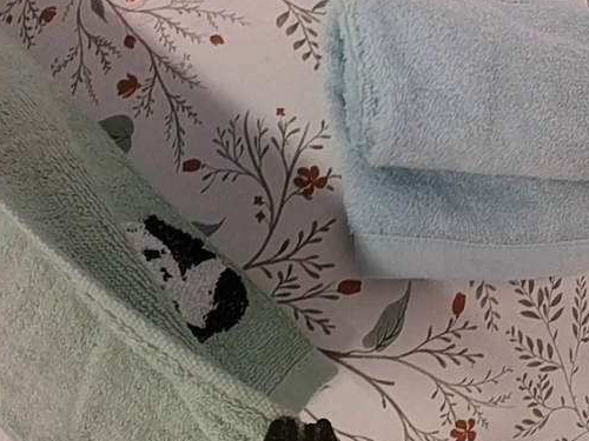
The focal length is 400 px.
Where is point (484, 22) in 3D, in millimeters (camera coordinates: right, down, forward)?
(69, -72, 122)

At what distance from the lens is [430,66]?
0.12 meters

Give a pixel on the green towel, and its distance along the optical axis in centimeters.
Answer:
[59,339], 15.9 centimeters

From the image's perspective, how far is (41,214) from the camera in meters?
0.12

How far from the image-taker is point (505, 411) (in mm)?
161

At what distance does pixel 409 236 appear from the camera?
15.0cm

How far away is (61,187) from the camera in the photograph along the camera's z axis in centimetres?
13.0

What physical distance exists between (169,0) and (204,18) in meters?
0.02

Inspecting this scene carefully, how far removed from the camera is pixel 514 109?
12.5 cm

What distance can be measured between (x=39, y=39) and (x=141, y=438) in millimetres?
210

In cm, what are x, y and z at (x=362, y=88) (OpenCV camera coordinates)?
(2.2, -4.3, 12.6)

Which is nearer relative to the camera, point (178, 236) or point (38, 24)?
point (178, 236)

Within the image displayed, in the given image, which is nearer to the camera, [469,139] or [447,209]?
[469,139]

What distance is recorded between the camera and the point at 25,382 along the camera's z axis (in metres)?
0.16

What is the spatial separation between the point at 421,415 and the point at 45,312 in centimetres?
18.0

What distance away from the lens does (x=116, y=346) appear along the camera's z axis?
0.16m

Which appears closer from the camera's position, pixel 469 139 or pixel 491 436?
pixel 469 139

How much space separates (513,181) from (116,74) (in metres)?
0.19
